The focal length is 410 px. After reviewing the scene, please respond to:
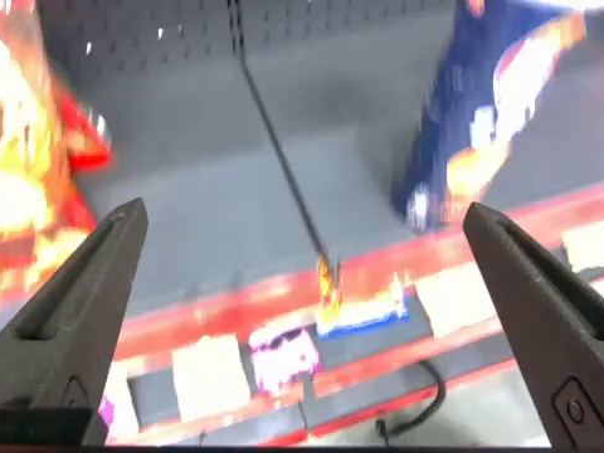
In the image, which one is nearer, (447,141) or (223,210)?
(447,141)

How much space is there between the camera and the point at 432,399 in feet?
3.652

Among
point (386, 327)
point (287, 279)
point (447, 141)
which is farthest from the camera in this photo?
point (386, 327)

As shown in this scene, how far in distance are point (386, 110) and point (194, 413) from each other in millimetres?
539

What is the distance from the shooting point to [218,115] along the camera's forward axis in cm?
43.8

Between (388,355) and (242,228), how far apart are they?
46.4 cm

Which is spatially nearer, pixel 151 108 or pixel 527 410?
pixel 151 108

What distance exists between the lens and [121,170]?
396mm

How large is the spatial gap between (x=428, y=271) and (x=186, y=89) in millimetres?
316

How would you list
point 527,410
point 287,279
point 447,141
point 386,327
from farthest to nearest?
point 527,410, point 386,327, point 287,279, point 447,141

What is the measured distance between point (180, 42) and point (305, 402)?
2.828ft

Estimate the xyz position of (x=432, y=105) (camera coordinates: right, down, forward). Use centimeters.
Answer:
(8.5, -8.0, 28.2)

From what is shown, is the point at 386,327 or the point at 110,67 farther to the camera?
the point at 386,327

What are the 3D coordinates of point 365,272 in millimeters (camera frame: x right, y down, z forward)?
(51, 37, 342)

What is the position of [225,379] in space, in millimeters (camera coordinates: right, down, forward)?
(-125, 250, 674)

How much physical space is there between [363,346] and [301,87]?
1.481ft

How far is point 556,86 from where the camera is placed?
0.464 m

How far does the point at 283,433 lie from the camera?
1002mm

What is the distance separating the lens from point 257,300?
1.074ft

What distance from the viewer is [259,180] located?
15.40 inches

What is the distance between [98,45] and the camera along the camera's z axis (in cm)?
43.4

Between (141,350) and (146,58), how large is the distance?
1.060 feet

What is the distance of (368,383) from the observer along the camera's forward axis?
1.057 m
